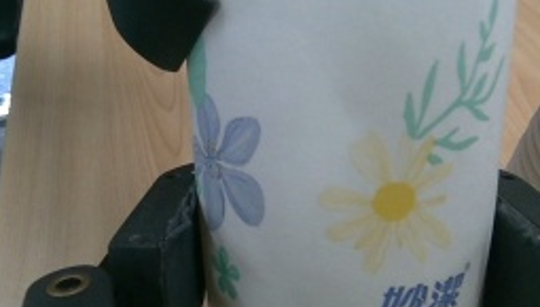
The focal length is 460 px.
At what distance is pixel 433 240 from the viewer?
6.7 cm

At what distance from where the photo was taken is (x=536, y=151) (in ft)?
0.492

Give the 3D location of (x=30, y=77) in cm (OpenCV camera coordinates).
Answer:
(-16.7, -5.3, 33.2)

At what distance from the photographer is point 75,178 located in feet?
0.866

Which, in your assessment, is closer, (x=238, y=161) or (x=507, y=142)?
(x=238, y=161)

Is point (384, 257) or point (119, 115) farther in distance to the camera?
point (119, 115)

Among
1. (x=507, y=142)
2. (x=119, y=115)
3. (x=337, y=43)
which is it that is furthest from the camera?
(x=119, y=115)

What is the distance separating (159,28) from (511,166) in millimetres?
150

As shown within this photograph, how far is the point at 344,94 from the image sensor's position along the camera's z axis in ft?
0.199

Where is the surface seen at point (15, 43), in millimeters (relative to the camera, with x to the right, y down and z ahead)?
(-199, -86, 374)

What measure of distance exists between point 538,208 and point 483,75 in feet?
0.100

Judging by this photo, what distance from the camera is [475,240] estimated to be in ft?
0.237

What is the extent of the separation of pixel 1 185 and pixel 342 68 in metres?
0.261

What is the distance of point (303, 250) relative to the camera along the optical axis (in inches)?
2.65

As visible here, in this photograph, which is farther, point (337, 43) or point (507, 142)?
point (507, 142)

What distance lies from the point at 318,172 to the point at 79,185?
0.227 m

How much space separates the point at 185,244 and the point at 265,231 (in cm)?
1.6

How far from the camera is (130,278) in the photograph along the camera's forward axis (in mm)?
68

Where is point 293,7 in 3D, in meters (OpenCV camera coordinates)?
(0.003, -0.018, 0.058)

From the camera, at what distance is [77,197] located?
0.254 metres

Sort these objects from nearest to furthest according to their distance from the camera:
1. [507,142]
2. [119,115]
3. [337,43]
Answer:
[337,43], [507,142], [119,115]

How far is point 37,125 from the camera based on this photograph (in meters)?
0.296

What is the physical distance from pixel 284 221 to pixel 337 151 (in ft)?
0.043
